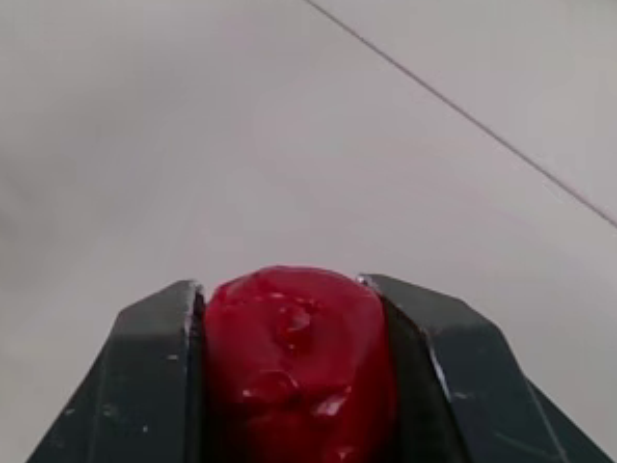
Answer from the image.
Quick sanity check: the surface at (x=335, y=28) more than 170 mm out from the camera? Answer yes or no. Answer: Yes
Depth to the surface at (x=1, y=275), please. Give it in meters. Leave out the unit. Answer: 0.265
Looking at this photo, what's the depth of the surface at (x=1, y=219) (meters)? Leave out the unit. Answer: 0.276
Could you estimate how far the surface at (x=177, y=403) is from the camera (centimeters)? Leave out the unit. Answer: 6.7
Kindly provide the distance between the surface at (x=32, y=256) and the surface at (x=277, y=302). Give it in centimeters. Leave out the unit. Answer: 20.8
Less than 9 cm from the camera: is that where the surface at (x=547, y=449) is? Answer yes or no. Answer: Yes
